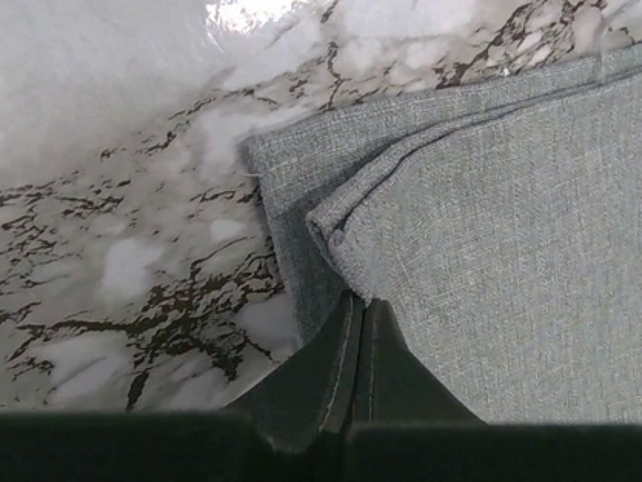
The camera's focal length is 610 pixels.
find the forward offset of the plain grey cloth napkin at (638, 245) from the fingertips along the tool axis ~4.8cm
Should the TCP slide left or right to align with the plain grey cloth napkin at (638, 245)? right
